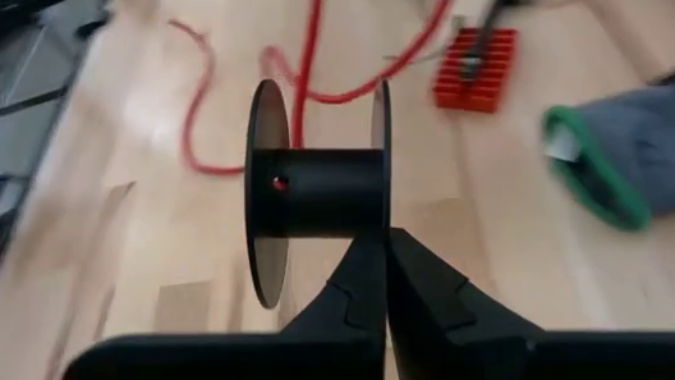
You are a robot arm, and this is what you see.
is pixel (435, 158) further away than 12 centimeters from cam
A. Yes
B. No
A
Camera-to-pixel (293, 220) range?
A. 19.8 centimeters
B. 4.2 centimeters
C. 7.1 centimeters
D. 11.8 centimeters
D
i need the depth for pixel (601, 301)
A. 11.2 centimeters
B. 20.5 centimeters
B
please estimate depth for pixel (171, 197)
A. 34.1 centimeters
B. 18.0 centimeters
A
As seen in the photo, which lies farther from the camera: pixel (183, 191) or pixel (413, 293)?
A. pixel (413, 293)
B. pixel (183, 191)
B
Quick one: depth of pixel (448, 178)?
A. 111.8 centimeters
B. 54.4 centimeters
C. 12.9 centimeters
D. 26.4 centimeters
D
